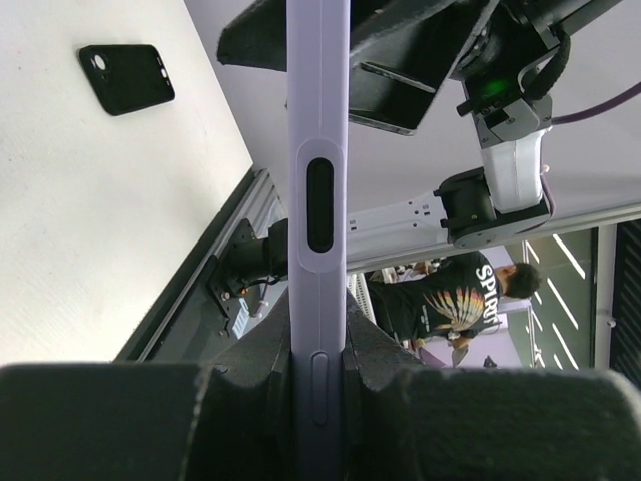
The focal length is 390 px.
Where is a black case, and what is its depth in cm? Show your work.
Pixel: (132, 82)
Endpoints: (118, 45), (136, 110)
Size in the image = sqrt((136 - 118)**2 + (110 - 45)**2) = 67 px
Real size ~ 7.8 cm
Depth = focal length * real size / size in the image = 390 * 7.8 / 67 = 45.4 cm
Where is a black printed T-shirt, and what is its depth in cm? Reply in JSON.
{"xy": [455, 298], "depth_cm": 200.9}
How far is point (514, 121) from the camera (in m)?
0.290
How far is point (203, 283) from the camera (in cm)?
54.5
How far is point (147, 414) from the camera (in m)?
0.032
